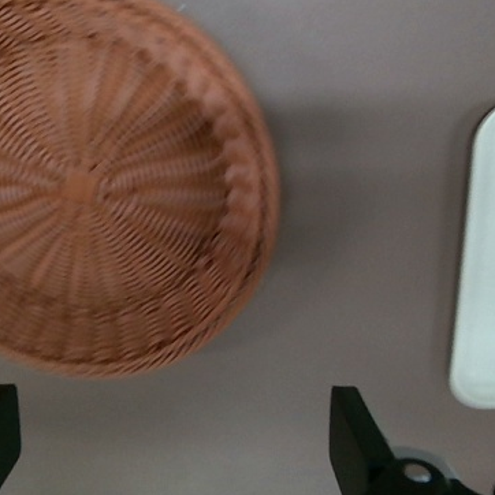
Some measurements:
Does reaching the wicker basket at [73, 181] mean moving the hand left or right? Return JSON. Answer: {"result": "left"}
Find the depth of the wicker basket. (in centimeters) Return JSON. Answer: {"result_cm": 40.6}
